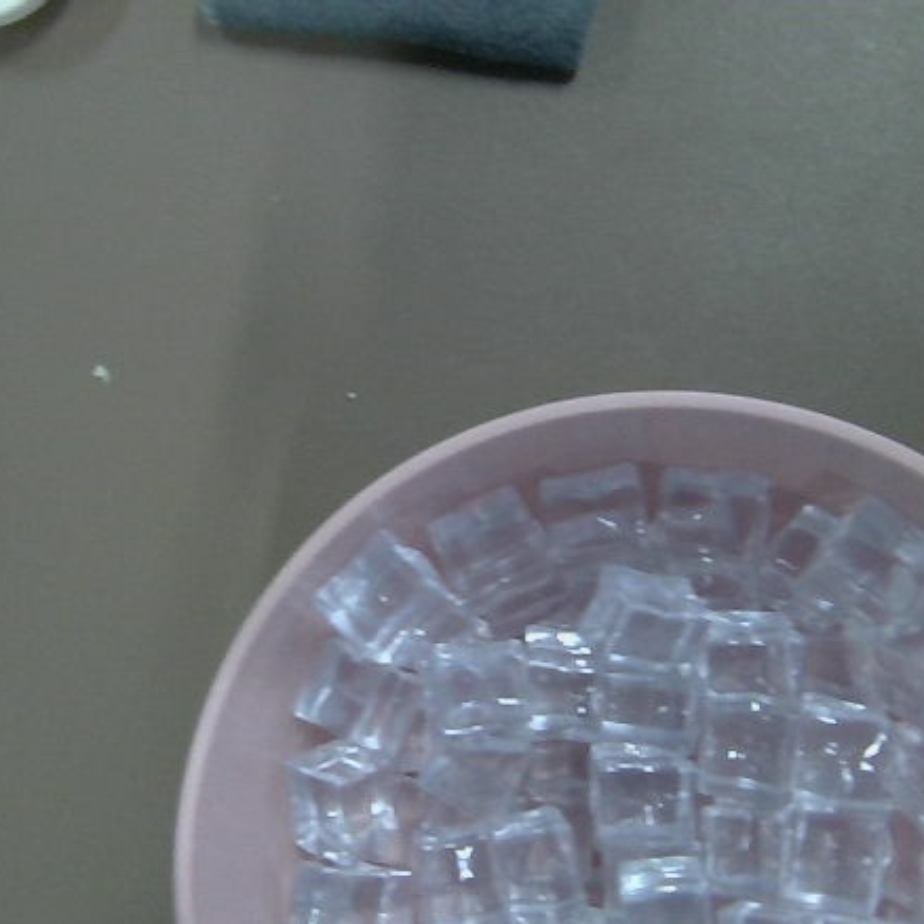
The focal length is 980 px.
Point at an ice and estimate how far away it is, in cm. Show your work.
Pixel: (349, 912)
Endpoints: (290, 908), (412, 917)
Size in the image = √((412 − 290)² + (917 − 908)²) = 122 px
Real size ≈ 3.1 cm
Distance from the camera = focal length × real size / size in the image = 980 × 3.1 / 122 = 24.9 cm
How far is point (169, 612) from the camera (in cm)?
31.6
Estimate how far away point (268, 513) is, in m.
0.311
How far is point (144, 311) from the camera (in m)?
0.319
